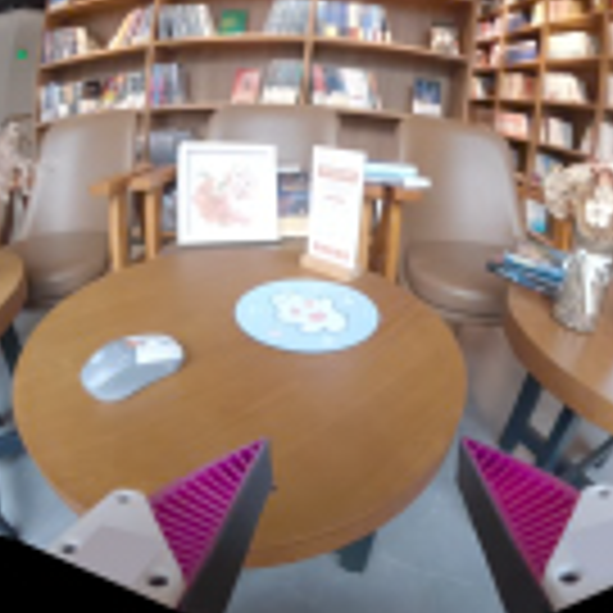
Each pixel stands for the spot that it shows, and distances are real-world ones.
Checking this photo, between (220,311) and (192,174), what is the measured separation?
2.056 ft

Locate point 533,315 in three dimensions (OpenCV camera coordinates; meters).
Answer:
(0.365, 0.017, 0.570)

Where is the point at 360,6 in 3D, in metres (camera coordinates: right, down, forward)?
(0.214, -1.533, 1.598)

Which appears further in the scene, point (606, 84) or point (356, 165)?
point (606, 84)

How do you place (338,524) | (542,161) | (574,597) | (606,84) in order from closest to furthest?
(574,597) < (338,524) < (606,84) < (542,161)

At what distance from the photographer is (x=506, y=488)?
0.106 m

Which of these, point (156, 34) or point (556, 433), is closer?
point (556, 433)

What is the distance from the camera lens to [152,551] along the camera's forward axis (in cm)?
7.7

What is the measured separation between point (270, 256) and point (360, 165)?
0.252 m

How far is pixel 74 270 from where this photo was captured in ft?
2.966

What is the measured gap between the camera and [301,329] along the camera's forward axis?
51.2cm

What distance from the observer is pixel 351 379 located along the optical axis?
0.427m

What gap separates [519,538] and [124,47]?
7.888 ft

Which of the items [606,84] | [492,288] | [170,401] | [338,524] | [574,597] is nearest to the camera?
[574,597]

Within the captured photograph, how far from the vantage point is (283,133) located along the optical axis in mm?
1186

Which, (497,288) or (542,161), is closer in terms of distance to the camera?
(497,288)

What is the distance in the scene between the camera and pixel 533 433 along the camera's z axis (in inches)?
33.72

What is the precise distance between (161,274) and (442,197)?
96.2cm

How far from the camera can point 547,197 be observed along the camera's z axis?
47.5 cm

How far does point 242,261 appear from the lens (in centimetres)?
71.3

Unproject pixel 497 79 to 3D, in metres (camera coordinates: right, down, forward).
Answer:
(1.870, -2.345, 3.242)

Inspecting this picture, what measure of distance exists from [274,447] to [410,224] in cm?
105.0

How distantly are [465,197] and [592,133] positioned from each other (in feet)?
5.270
